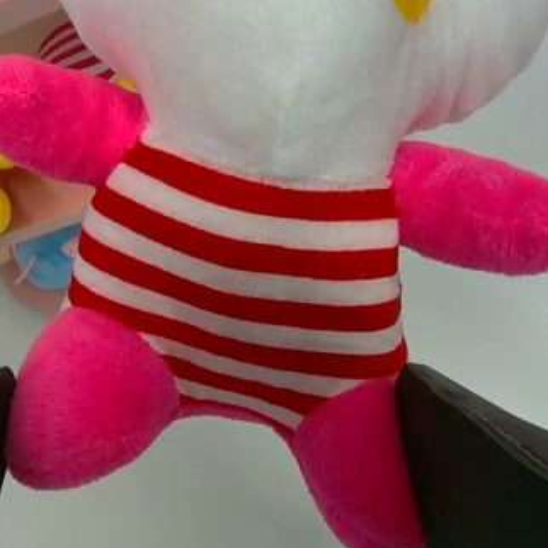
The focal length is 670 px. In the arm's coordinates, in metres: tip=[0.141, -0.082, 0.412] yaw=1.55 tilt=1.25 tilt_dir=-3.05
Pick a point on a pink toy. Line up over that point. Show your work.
Pink toy: pixel (286, 34)
Going straight down, the gripper lands at: (207, 387)
Error right in the picture ≈ 0.034 m
Error up in the picture ≈ 0.042 m
Picture right, in the arm's axes = (cos(yaw), sin(yaw)) = (cos(1.55), sin(1.55)) = (0.021, 1.000)
Picture up, in the arm's axes = (-sin(yaw), cos(yaw)) = (-1.000, 0.021)
Move = error right × picture right + error up × picture up = 0.034 × (0.021, 1.000) + 0.042 × (-1.000, 0.021) = (-0.041, 0.035) m
Goal = tip + move = (0.141, -0.082) + (-0.041, 0.035) = (0.100, -0.047) m
Distance to move = √((-0.041)² + 0.035²) = 0.054 m
Lined up before moving (within 0.02 m)? 0.054 ≥ 0.02, so no
